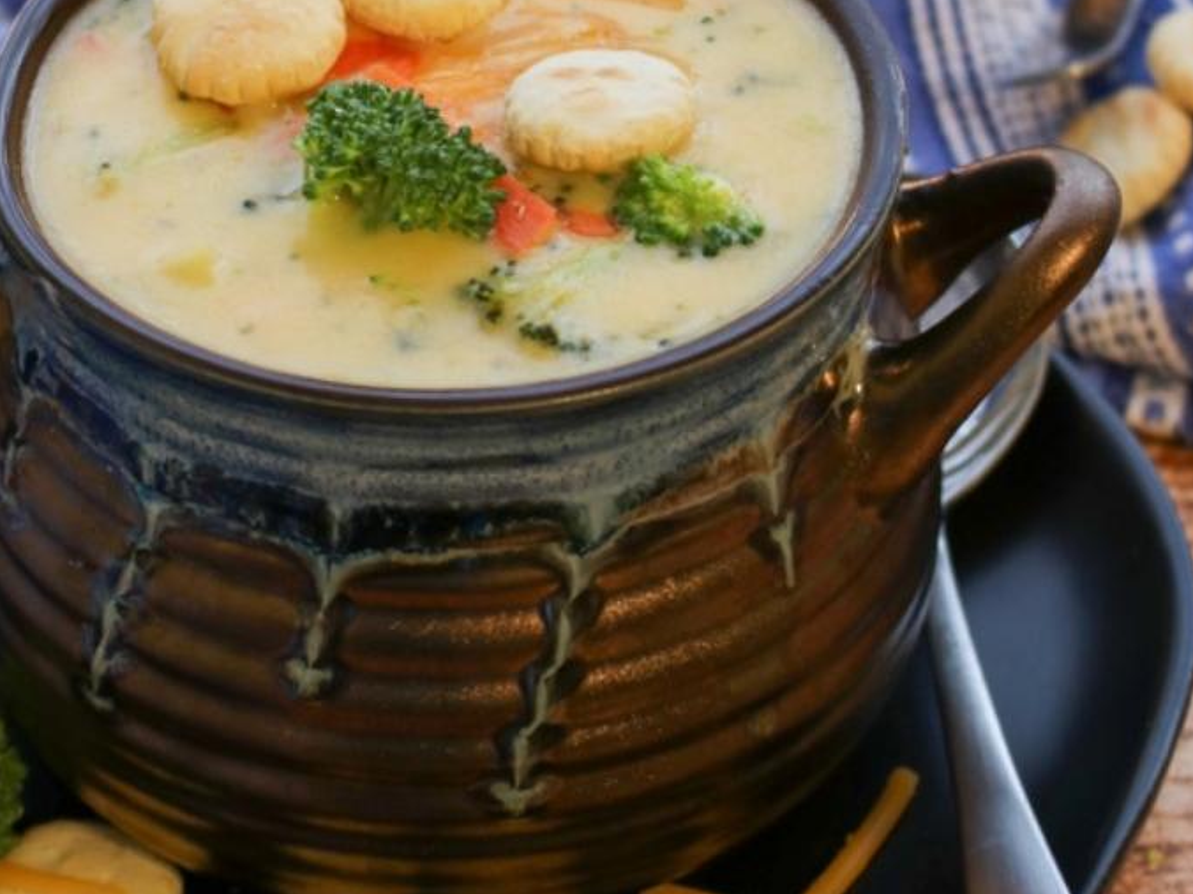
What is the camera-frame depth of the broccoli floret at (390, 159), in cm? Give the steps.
Edge pixels: (302, 166), (505, 166)
Physical size across the view ≈ 2.6 cm
Size in pixels = 505 - 302 = 203 px
Focal length ≈ 5690 px
Depth = focal length · physical size / size in pixels = 5690 · 2.6 / 203 = 72.9 cm
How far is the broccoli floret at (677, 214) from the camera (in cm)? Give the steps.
Edge pixels: (613, 190), (763, 230)
Physical size across the view ≈ 2.0 cm
Size in pixels = √((763 - 613)² + (230 - 190)²) = 155 px
Depth = focal length · physical size / size in pixels = 5690 · 2.0 / 155 = 73.4 cm
